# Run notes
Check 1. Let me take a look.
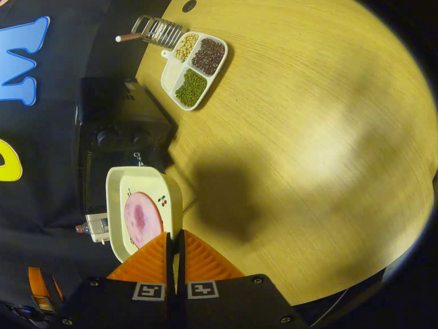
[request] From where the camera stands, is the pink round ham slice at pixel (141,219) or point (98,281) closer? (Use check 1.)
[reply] point (98,281)
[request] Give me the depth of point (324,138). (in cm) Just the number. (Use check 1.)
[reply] 16.8
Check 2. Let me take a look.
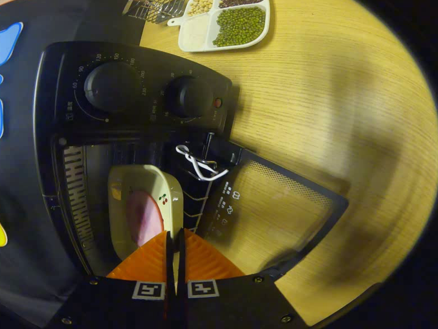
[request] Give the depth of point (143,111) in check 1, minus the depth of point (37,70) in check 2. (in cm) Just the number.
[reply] 26.2
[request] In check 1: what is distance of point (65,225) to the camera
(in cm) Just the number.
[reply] 61.6
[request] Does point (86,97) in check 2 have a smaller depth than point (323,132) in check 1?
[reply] Yes
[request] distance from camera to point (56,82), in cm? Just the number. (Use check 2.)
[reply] 6.0
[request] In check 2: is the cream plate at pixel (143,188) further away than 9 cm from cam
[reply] Yes
